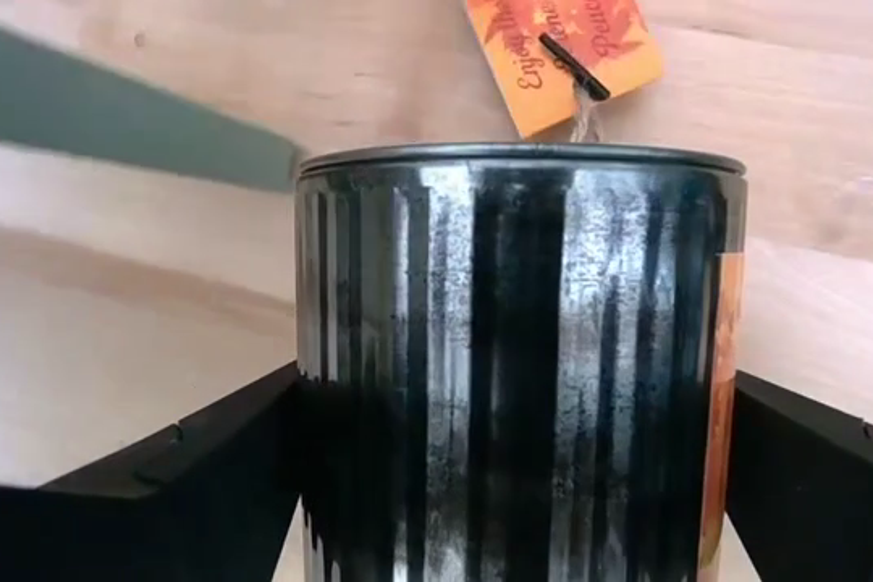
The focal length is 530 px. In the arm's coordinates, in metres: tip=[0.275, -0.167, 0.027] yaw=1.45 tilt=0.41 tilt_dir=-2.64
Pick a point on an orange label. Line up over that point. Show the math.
Orange label: pixel (595, 26)
Where the gripper would land: (507, 386)
Gap right in the picture ≈ 0.019 m
Gap up in the picture ≈ 0.085 m
Picture right, in the arm's axes = (cos(yaw), sin(yaw)) = (cos(1.45), sin(1.45)) = (0.121, 0.993)
Picture up, in the arm's axes = (-sin(yaw), cos(yaw)) = (-0.993, 0.121)
Move = gap right * picture right + gap up * picture up = 0.019 * (0.121, 0.993) + 0.085 * (-0.993, 0.121) = (-0.082, 0.029) m
Target = tip + move = (0.275, -0.167) + (-0.082, 0.029) = (0.193, -0.138) m
Distance to move = sqrt((-0.082)^2 + 0.029^2) = 0.087 m
Lined up to begin with (within 0.02 m)? 0.087 >= 0.02, so no
